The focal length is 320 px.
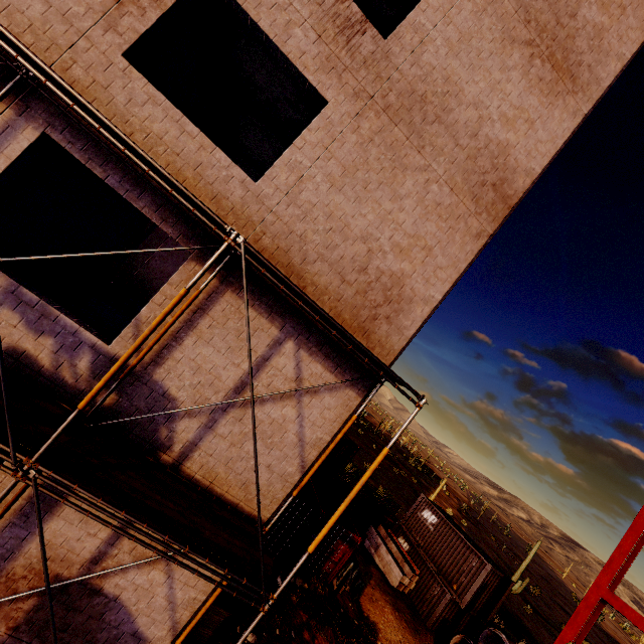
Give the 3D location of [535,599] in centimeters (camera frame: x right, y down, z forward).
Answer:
(4507, 5844, 6788)

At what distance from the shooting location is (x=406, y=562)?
1958 cm

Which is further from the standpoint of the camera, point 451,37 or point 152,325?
point 451,37

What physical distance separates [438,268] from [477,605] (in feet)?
65.1

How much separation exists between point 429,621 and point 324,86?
23.9 meters

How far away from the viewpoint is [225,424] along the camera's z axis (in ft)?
20.9

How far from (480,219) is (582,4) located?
227 inches

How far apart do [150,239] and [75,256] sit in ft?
41.0

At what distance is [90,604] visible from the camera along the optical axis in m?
6.00

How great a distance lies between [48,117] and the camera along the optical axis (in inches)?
207

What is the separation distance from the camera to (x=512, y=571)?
260 feet

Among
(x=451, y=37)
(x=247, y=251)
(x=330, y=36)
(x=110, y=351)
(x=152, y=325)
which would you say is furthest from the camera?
(x=451, y=37)

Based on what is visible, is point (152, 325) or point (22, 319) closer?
point (152, 325)

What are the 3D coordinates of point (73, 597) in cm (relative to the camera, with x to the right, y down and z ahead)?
(-456, 506, 592)

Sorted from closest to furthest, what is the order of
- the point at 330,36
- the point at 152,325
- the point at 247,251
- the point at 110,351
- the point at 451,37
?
1. the point at 152,325
2. the point at 247,251
3. the point at 110,351
4. the point at 330,36
5. the point at 451,37

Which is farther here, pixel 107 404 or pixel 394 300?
pixel 394 300

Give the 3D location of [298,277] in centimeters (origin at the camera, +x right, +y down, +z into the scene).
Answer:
(-48, -90, 648)

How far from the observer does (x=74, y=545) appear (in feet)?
19.2

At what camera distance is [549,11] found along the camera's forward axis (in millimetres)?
7445

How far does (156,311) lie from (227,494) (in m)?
3.88

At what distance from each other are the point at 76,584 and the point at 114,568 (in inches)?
30.1

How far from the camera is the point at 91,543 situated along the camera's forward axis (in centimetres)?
592

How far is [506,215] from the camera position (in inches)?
299
